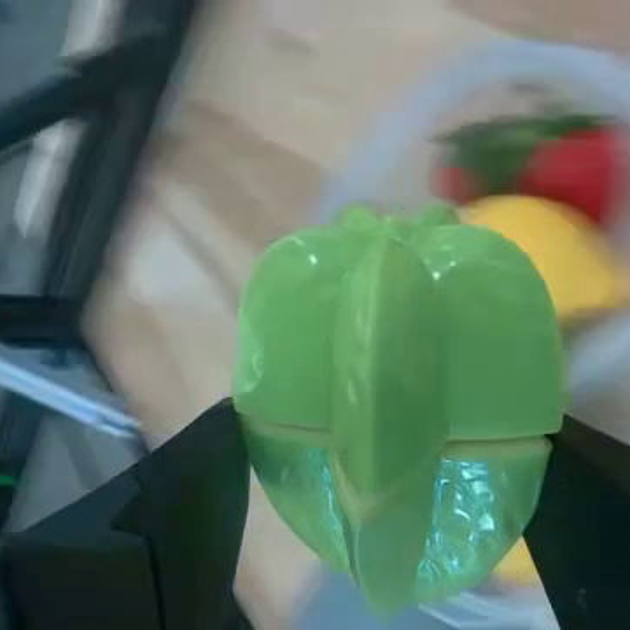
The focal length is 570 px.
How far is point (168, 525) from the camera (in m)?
0.063
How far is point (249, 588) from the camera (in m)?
0.325
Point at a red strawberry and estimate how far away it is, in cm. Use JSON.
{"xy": [571, 174], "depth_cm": 18.2}
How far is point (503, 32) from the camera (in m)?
0.228
